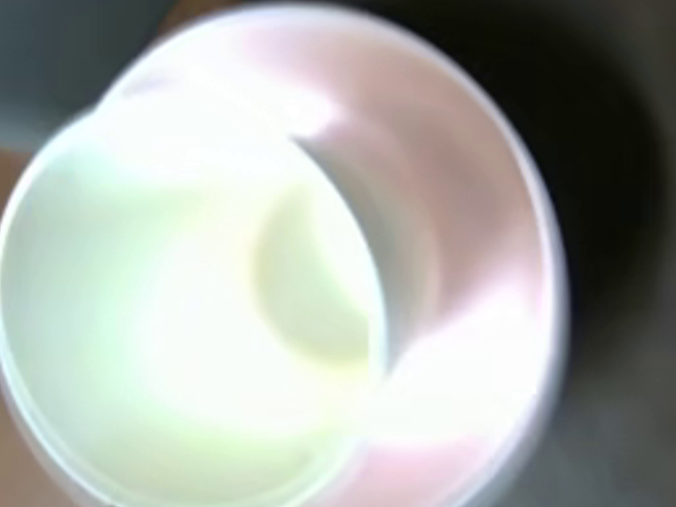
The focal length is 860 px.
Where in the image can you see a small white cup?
[182, 306]

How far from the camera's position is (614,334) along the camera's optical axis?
0.674 ft

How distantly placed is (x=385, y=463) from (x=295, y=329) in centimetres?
4.6

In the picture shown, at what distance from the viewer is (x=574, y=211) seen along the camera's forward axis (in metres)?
0.207

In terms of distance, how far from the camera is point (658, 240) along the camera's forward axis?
0.659ft

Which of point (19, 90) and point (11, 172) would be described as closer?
point (19, 90)

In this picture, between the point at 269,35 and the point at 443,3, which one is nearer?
the point at 269,35

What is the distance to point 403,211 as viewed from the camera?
204mm

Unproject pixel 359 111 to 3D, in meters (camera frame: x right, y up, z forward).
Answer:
(0.005, 0.032, 0.193)

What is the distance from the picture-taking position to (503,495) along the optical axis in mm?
217

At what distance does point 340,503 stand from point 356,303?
5.1 centimetres

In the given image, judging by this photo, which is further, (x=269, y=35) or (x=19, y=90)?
(x=19, y=90)

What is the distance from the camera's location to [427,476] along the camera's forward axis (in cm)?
18.6

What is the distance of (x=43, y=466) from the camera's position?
268 millimetres

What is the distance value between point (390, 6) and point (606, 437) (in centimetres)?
12.1

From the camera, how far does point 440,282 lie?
202 millimetres

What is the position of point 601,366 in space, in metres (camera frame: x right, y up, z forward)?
(0.065, -0.028, 0.207)
